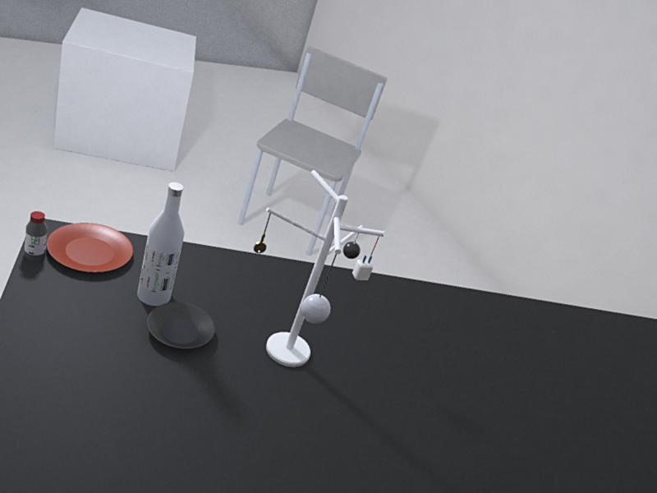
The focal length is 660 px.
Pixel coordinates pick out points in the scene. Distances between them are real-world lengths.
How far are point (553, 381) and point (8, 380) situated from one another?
50.97 inches

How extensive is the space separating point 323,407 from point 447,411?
30.6 cm

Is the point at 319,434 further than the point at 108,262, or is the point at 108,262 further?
the point at 108,262

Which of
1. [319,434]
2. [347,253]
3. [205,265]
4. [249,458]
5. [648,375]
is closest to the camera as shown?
[249,458]

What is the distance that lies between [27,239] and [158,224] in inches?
12.81

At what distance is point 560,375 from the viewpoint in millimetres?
1761

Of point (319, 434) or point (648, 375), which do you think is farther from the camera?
point (648, 375)

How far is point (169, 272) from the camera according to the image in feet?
4.82

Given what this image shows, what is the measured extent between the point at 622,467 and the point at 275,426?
838 mm

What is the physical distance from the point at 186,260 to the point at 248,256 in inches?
6.86

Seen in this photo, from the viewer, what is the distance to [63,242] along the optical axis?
158.3cm

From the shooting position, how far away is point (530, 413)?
1599mm

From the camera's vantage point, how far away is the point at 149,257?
56.88 inches

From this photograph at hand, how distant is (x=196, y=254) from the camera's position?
171.7cm

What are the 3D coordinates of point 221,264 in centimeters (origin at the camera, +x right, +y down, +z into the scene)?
(-27.9, 4.8, 171.1)

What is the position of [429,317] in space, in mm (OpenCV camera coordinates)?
(275, 194, 1798)

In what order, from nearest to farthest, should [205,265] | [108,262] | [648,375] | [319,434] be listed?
[319,434] → [108,262] → [205,265] → [648,375]

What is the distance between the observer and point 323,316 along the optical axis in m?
1.27

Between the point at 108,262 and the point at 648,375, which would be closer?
the point at 108,262

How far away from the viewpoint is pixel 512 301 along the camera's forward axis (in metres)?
2.00

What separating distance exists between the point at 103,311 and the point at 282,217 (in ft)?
1.59

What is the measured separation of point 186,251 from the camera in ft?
5.62

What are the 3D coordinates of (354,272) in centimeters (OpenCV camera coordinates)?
(5.3, 5.3, 135.2)
